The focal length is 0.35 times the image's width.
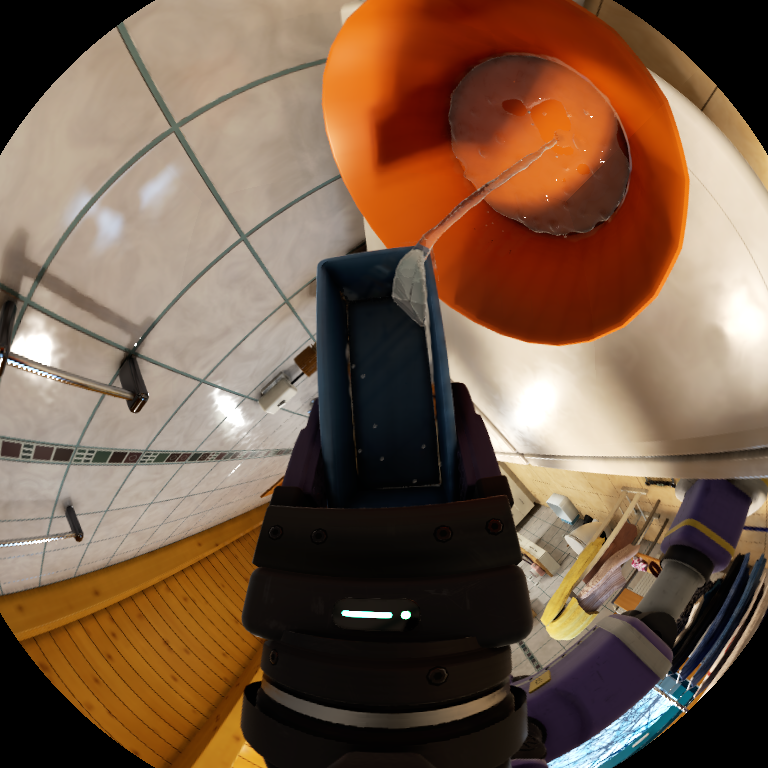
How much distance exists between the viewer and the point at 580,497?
7.004 ft

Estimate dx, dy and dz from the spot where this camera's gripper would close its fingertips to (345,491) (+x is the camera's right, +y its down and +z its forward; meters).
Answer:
(-0.021, 0.039, -0.017)

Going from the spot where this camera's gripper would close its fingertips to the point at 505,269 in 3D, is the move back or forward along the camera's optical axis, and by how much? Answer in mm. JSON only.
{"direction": "forward", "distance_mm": 38}

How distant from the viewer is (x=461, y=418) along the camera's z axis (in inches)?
4.04

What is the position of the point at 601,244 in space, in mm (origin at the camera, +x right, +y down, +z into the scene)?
(128, -82, 106)

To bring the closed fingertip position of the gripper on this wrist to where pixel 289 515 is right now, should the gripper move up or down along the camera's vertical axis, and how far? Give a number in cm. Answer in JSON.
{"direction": "down", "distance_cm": 2.8}

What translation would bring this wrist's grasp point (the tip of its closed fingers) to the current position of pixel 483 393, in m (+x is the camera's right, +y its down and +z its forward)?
(0.182, 0.009, 0.349)

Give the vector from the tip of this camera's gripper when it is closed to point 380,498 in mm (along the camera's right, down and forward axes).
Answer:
(-5, 45, -12)

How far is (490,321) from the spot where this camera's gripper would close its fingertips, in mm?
90

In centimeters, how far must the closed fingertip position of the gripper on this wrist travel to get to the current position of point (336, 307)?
5.5

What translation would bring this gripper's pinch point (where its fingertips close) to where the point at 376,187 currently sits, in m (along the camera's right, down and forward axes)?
(-0.009, -0.155, 0.034)

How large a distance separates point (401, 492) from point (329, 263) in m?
0.114

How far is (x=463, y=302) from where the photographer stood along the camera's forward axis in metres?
0.180

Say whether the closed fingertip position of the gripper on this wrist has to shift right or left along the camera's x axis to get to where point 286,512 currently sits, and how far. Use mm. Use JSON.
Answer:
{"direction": "left", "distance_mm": 31}

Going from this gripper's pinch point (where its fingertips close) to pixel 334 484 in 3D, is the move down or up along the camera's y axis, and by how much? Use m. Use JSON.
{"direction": "down", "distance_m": 0.031}

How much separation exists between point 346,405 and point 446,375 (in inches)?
2.25

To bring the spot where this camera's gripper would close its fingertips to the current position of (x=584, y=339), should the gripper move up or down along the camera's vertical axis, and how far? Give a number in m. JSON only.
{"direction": "up", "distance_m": 0.029}

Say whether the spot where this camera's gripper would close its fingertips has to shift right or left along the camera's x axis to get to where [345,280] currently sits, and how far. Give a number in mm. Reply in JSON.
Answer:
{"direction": "left", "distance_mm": 23}

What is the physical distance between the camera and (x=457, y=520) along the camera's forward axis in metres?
0.060

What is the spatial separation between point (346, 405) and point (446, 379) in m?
0.057
